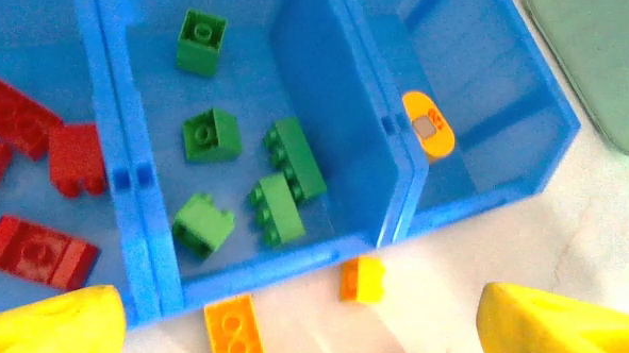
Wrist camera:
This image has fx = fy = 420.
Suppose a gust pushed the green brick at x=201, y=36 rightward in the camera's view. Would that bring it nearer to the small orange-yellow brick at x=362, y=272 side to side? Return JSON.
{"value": "yes"}
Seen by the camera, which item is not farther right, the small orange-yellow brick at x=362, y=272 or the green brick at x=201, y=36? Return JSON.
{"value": "the green brick"}
